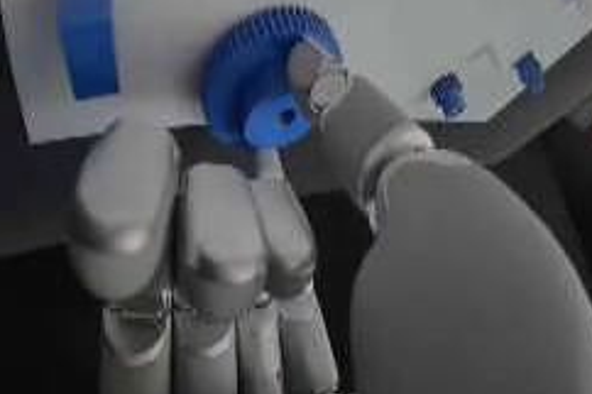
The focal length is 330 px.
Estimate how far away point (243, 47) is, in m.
0.108
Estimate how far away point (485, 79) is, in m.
0.247
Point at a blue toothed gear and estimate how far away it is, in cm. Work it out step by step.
Pixel: (267, 79)
Edges: (235, 146), (293, 6)
Apparent size = √((293 - 235)² + (146 - 6)²) = 152 px
Actual size ≈ 6.0 cm
Distance from the camera = focal length · actual size / apparent size = 330 · 6.0 / 152 = 13.0 cm
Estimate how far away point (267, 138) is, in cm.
14.0
